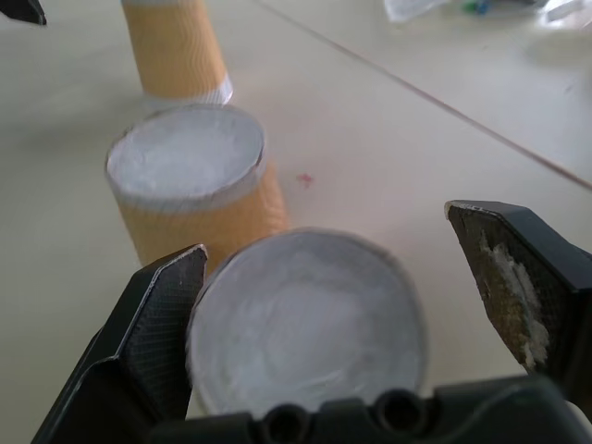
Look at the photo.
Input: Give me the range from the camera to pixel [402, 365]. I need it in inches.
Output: From the viewpoint of this photo, pixel [402, 365] is 2.8 inches away.
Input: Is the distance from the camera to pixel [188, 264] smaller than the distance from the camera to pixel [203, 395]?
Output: No.
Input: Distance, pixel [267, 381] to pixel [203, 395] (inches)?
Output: The direct distance between pixel [267, 381] and pixel [203, 395] works out to 0.5 inches.
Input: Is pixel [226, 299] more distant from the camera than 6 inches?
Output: No.
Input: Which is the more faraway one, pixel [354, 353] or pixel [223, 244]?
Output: Between pixel [354, 353] and pixel [223, 244], the greater distance from the camera belongs to pixel [223, 244].
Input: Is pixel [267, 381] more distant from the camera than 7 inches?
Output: No.
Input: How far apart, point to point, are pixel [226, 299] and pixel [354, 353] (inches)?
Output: Pixel [226, 299] and pixel [354, 353] sit about 1.2 inches from each other.
